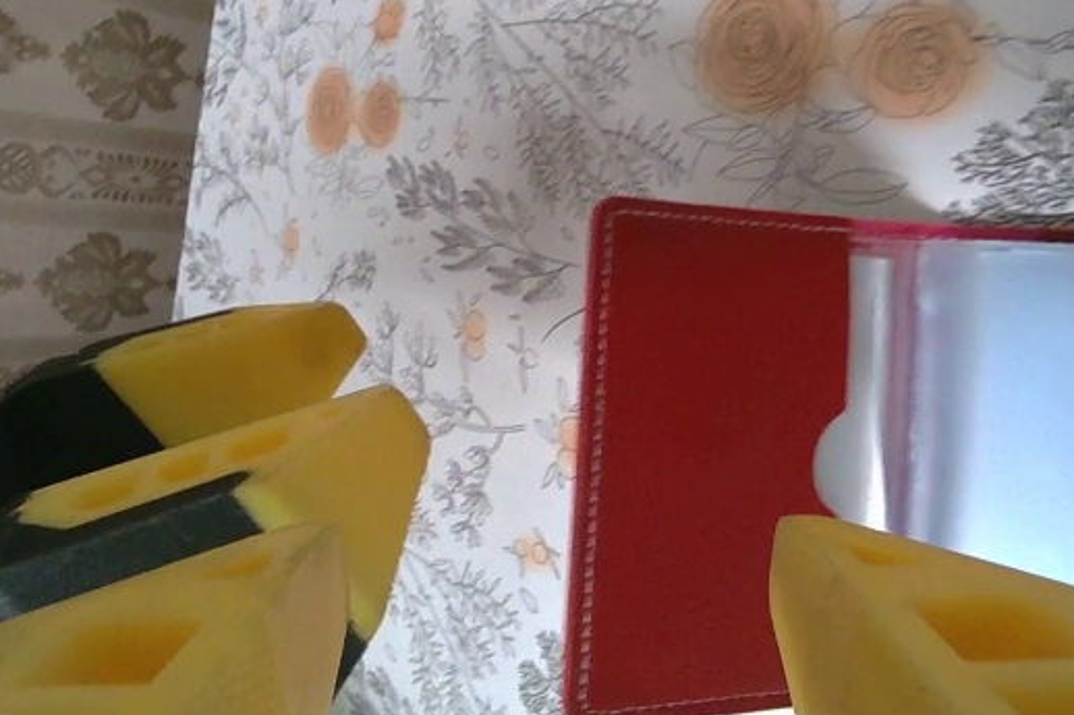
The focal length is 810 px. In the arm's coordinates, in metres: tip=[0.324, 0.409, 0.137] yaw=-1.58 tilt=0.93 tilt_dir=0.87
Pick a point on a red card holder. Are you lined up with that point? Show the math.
Red card holder: at (720, 305)
Spot straight below the gripper: (947, 443)
Gap right in the image ≈ -0.027 m
Gap up in the image ≈ 0.031 m
Image right, in the arm's axes = (cos(yaw), sin(yaw)) = (cos(-1.58), sin(-1.58)) = (-0.009, -1.000)
Image up, in the arm's axes = (-sin(yaw), cos(yaw)) = (1.000, -0.009)
Move = gap right × image right + gap up × image up = -0.027 × (-0.009, -1.000) + 0.031 × (1.000, -0.009) = (0.031, 0.027) m
Goal = tip + move = (0.324, 0.409) + (0.031, 0.027) = (0.355, 0.436) m
Distance to move = √(0.031² + 0.027²) = 0.041 m
Lined up (within 0.02 m)? 0.041 ≥ 0.02, so no
